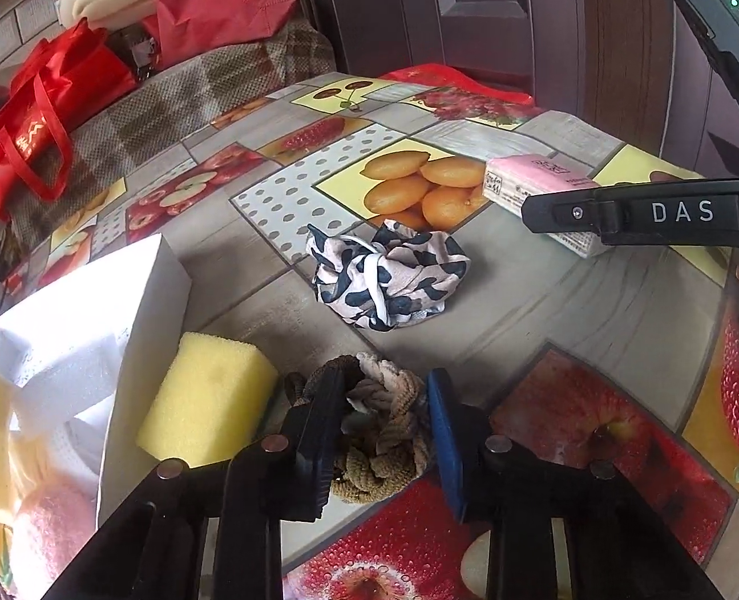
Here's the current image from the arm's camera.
Relative to the camera, the surface at (173, 392) sits at a depth of 120 millimeters.
Relative to the camera, the surface at (447, 459) sits at a depth of 77 millimeters.
Relative to the camera, the surface at (478, 328) sits at a depth of 149 millimeters.
Relative to the camera, the surface at (255, 231) sits at a depth of 236 millimeters.
Relative to the camera, the surface at (459, 546) sits at a depth of 91 millimeters.
Relative to the camera, the surface at (383, 51) sits at a depth of 642 millimeters.
